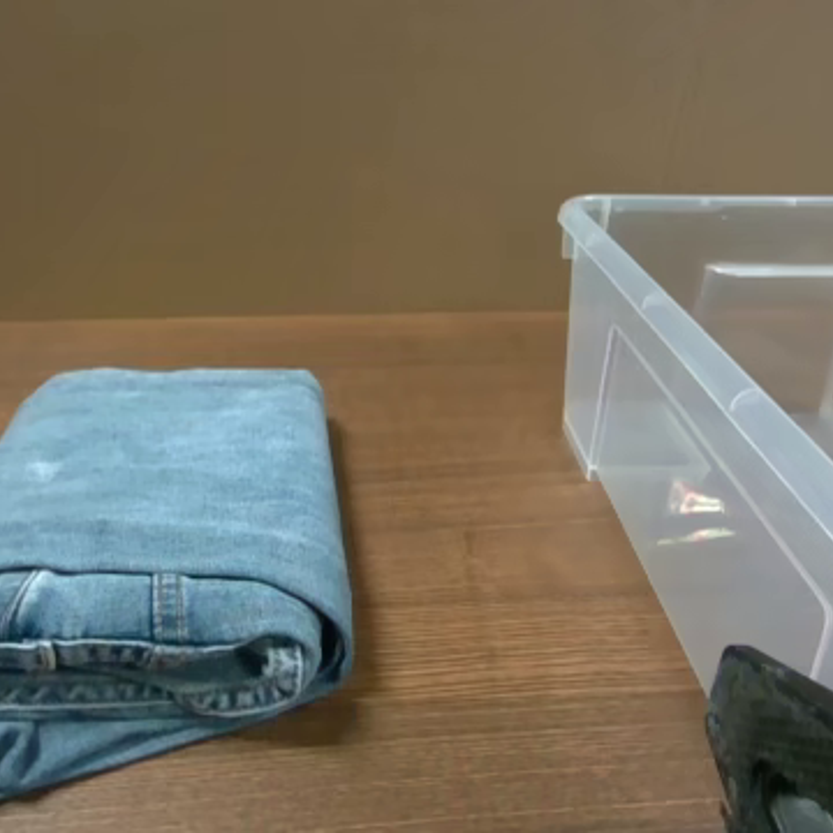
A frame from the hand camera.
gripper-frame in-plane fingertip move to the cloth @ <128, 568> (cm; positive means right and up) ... -8.4, -10.2
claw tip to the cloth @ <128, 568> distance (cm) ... 20.5
